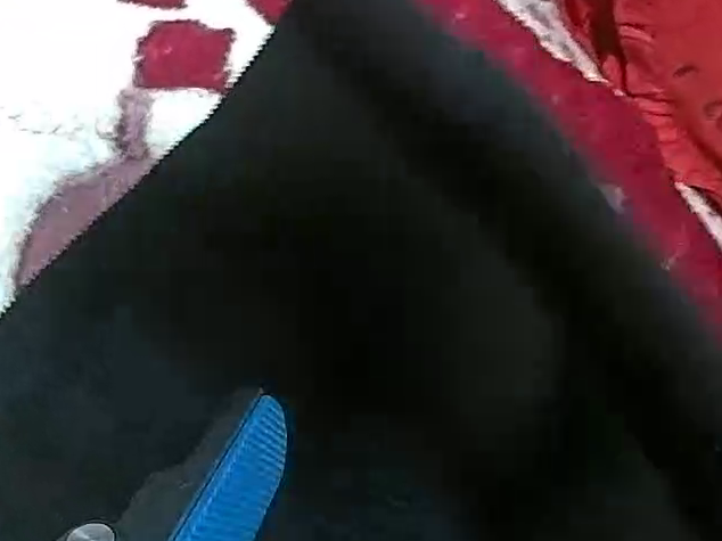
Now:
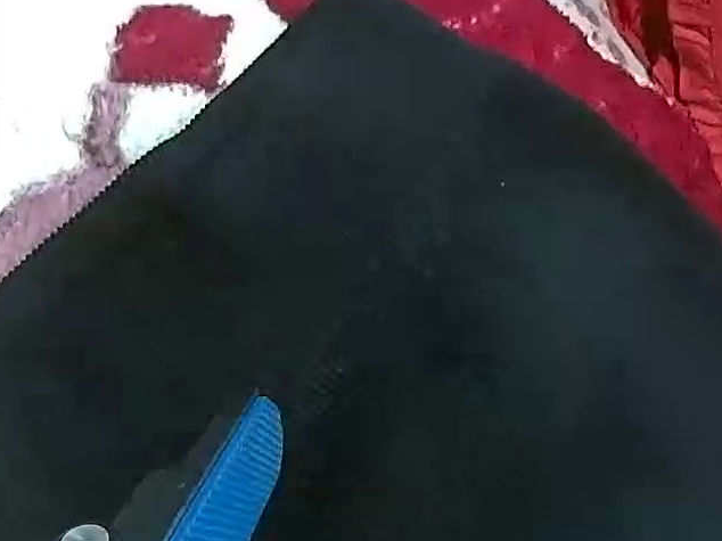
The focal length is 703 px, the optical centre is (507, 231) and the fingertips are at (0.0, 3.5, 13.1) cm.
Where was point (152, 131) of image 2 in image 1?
[174, 128]
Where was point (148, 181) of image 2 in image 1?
[174, 170]
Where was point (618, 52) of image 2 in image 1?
[570, 52]
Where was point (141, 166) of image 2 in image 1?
[167, 160]
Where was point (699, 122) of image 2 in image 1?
[646, 112]
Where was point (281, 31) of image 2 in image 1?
[277, 32]
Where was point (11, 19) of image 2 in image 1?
[43, 34]
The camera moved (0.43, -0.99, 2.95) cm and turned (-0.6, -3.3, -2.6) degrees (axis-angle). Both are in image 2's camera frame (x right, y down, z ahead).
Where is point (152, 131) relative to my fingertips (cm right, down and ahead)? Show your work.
Match in image 1: (174, 128)
Lens distortion: significant, but it mostly cancels in the depth
With the camera's turn undone = (174, 128) rotated by (0.6, 3.3, 2.6) degrees = (227, 109)
Parallax in x = 227 − 152 = 75 px
Pixels from centre = 227 − 507 = -280 px
Depth = (focal length × move right − pixels from centre × move ahead) ÷ parallax = (703 × 0.43 − (-280) × 2.95) ÷ 75 = (302.29 − (-826)) ÷ 75 = 1128.29 ÷ 75 = 15.0 cm
Right of the camera ≈ -8.4 cm
Down from the camera ≈ -2.4 cm
Offset = (right, down, depth) − fingertips = (-8.4, -2.4, 15.0) − (0.0, 3.5, 13.1) = (-8.4, -5.9, 1.9) cm
Between the fingers? no
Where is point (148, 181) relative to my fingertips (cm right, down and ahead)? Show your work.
Match in image 1: (174, 170)
Lens distortion: significant, but it mostly cancels in the depth
With the camera's turn undone = (174, 170) rotated by (0.6, 3.3, 2.6) degrees = (225, 150)
Parallax in x = 225 − 148 = 77 px
Pixels from centre = 225 − 507 = -282 px
Depth = (focal length × move right − pixels from centre × move ahead) ÷ parallax = (703 × 0.43 − (-282) × 2.95) ÷ 77 = (302.29 − (-831.9)) ÷ 77 = 1134.19 ÷ 77 = 14.7 cm
Right of the camera ≈ -8.3 cm
Down from the camera ≈ -1.1 cm
Offset = (right, down, depth) − fingertips = (-8.3, -1.1, 14.7) − (0.0, 3.5, 13.1) = (-8.3, -4.6, 1.6) cm
Between the fingers? no
